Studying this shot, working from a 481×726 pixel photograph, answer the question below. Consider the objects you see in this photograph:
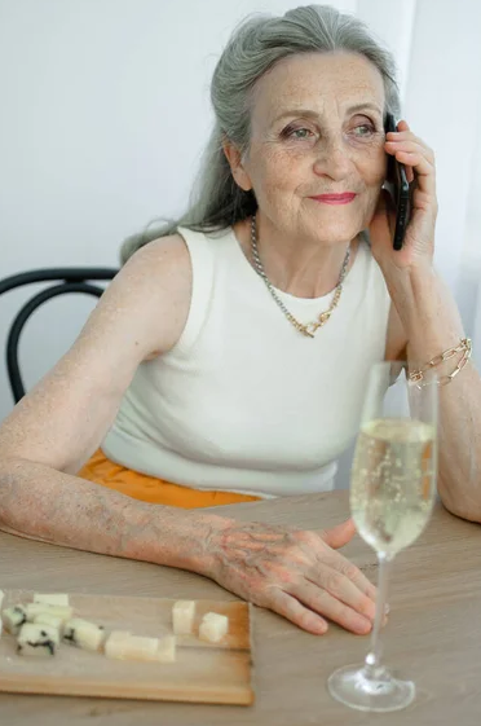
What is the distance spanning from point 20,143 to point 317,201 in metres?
1.24

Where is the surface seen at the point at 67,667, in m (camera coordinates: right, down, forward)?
(-0.16, 0.27, 0.98)

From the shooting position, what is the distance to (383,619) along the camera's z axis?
1.12 meters

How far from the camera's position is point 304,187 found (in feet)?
5.78

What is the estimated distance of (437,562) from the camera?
1312 mm

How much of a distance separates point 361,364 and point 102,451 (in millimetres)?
515

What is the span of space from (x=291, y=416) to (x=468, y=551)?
0.57 metres

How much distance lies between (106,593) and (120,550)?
114mm

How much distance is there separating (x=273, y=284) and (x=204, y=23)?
1188 mm

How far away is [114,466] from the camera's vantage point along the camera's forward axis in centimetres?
199

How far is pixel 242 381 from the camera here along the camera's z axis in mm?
1877

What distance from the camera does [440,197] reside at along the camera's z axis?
2.48m

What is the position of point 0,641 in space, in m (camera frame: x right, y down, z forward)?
(-0.22, 0.26, 1.02)

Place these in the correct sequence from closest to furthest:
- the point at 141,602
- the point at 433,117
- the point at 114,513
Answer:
1. the point at 141,602
2. the point at 114,513
3. the point at 433,117

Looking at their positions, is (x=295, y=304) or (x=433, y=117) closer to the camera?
(x=295, y=304)

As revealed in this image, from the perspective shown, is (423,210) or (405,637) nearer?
(405,637)

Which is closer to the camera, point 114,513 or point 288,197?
point 114,513

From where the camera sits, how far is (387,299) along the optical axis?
1.95 metres

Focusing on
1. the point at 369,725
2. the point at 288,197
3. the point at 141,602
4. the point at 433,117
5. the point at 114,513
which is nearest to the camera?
the point at 369,725

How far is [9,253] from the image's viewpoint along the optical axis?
2804mm

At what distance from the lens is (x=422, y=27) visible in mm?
2447

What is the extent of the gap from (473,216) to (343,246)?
651 millimetres

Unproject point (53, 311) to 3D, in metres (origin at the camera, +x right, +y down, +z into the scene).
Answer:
(-0.50, -0.14, 2.91)
